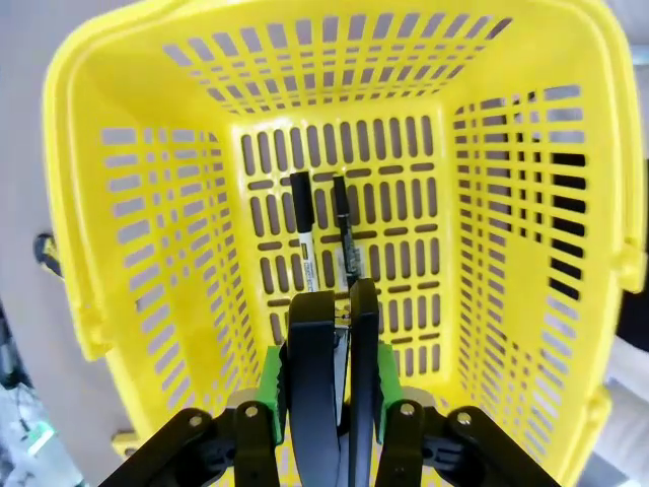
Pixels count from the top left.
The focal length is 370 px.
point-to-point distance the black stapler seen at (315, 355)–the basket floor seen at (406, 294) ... 226mm
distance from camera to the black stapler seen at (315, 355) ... 121mm
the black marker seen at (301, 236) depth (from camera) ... 304mm
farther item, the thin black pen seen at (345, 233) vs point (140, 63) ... The thin black pen seen at (345, 233)
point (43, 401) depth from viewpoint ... 376mm
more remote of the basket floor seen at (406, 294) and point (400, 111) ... The basket floor seen at (406, 294)
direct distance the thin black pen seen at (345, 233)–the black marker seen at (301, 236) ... 36mm
